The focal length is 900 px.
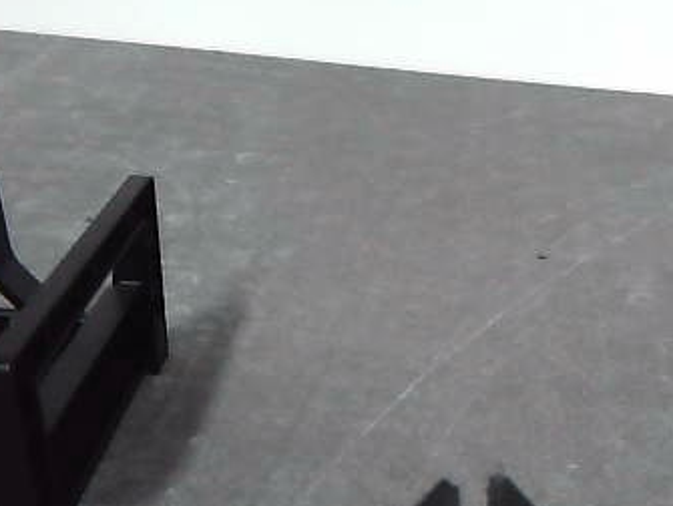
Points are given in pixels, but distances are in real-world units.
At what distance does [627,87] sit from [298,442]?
0.487 m

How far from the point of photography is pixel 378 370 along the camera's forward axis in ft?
1.208

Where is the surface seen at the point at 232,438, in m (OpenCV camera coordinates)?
(-0.037, 0.067, 0.331)

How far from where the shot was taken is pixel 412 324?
15.73 inches

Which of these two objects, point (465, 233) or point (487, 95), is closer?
point (465, 233)

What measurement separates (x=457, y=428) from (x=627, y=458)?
0.212 ft

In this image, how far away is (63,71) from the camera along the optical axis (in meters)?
0.676

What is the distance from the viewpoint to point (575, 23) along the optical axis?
68.4 cm

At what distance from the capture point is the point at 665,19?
0.671 meters

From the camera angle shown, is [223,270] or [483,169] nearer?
[223,270]

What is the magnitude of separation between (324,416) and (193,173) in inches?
9.06

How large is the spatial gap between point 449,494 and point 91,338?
21.5cm

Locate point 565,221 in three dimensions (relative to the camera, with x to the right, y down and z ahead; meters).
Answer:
(0.128, -0.018, 0.497)

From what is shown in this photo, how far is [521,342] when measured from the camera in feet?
1.273

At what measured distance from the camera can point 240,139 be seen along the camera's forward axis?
1.905ft

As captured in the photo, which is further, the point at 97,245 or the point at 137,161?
the point at 137,161

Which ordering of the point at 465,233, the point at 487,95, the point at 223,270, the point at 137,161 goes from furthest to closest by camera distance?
the point at 487,95 → the point at 137,161 → the point at 465,233 → the point at 223,270

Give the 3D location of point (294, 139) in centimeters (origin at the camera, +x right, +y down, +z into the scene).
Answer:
(-2.6, -7.2, 58.5)

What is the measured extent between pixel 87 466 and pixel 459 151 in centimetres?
34.6

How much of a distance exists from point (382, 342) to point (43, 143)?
274 millimetres

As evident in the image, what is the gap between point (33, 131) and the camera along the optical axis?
0.575 metres

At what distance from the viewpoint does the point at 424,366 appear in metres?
0.372

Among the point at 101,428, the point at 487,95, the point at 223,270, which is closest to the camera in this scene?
the point at 101,428
